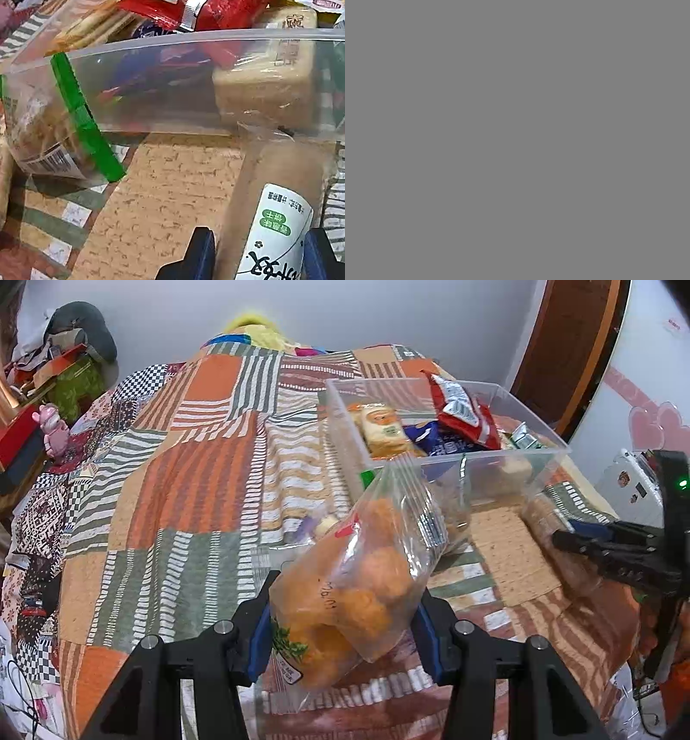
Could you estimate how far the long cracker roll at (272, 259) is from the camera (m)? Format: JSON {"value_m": 0.10}
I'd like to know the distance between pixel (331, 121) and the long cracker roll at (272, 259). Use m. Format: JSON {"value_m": 0.08}
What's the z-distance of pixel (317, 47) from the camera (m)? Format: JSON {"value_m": 0.12}
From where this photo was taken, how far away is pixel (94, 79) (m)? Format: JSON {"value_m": 0.18}
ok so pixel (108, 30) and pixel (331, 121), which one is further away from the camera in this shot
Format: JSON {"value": "pixel (108, 30)"}
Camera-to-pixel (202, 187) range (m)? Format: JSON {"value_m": 0.17}
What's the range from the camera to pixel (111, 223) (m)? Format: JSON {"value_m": 0.17}
